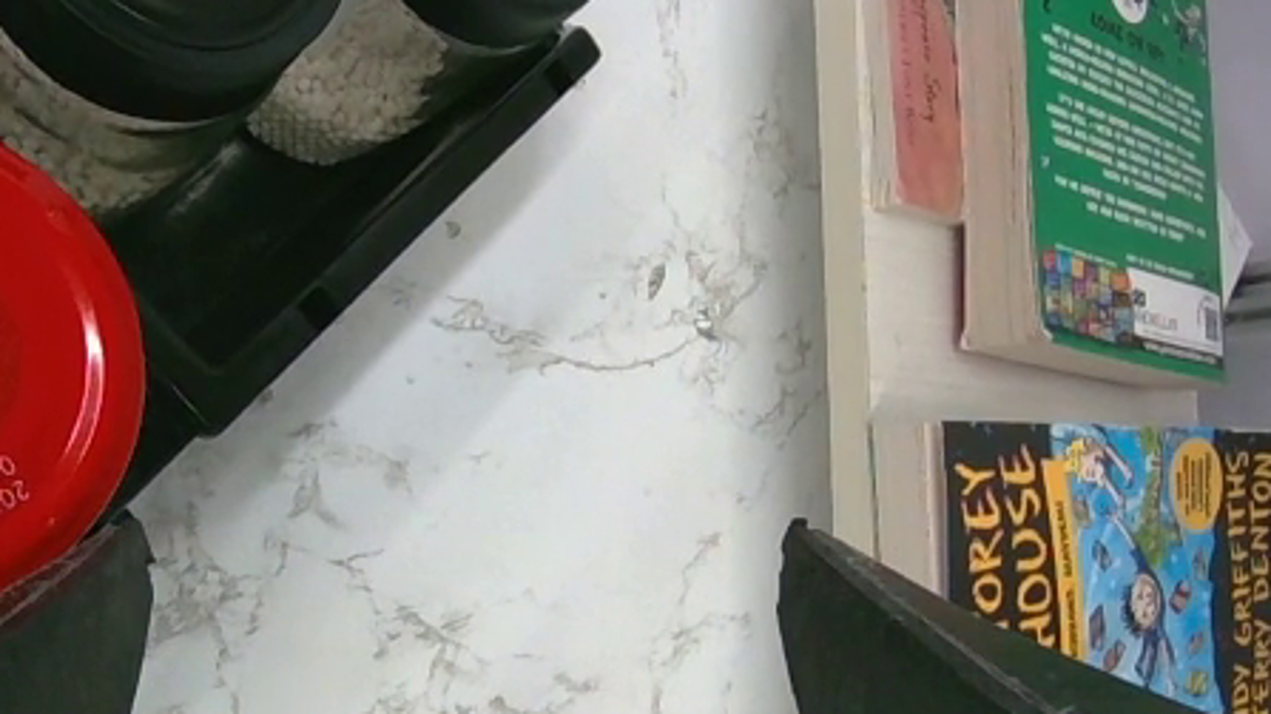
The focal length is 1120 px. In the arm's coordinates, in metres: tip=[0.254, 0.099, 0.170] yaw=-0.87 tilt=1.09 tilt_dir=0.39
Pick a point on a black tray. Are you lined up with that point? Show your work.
Black tray: pixel (294, 263)
Going straight down, the gripper lands at: (144, 559)
Offset right in the picture ≈ 0.013 m
Offset up in the picture ≈ 0.064 m
Picture right, in the arm's axes = (cos(yaw), sin(yaw)) = (cos(-0.87), sin(-0.87)) = (0.645, -0.764)
Picture up, in the arm's axes = (-sin(yaw), cos(yaw)) = (0.764, 0.645)
Move = offset right × picture right + offset up × picture up = 0.013 × (0.645, -0.764) + 0.064 × (0.764, 0.645) = (0.057, 0.031) m
Goal = tip + move = (0.254, 0.099) + (0.057, 0.031) = (0.311, 0.130) m
Length of the move = √(0.057² + 0.031²) = 0.065 m
Lined up (within 0.02 m)? 0.065 ≥ 0.02, so no
